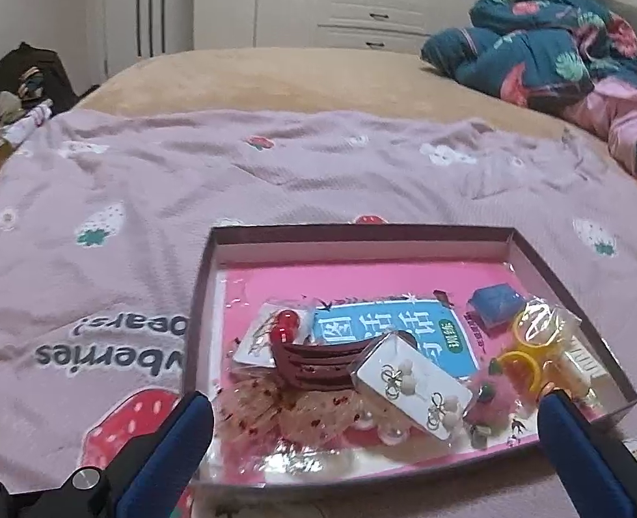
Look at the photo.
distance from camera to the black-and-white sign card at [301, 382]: not in this picture
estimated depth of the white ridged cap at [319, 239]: not visible
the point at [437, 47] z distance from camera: 1.250 m
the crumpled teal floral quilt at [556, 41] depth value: 0.943 m
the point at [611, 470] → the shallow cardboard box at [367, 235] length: 0.313 m
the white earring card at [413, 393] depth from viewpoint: 0.211 m
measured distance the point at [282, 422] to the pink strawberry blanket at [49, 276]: 0.270 m
